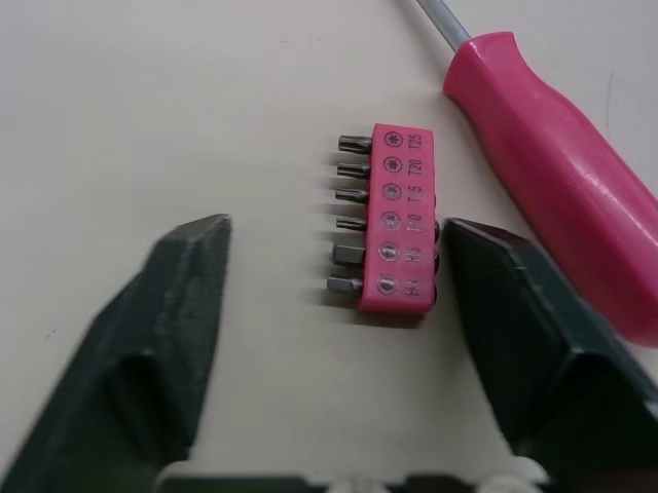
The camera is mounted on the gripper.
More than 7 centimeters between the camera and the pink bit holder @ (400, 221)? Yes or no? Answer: Yes.
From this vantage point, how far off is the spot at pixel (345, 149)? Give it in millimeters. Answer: 109 millimeters.
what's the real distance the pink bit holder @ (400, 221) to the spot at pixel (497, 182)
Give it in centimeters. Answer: 3.5 centimeters.
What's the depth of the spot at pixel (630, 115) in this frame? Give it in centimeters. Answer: 12.1 centimeters.
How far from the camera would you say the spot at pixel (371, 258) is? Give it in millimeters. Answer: 92 millimeters.
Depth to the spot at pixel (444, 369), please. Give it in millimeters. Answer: 88 millimeters.
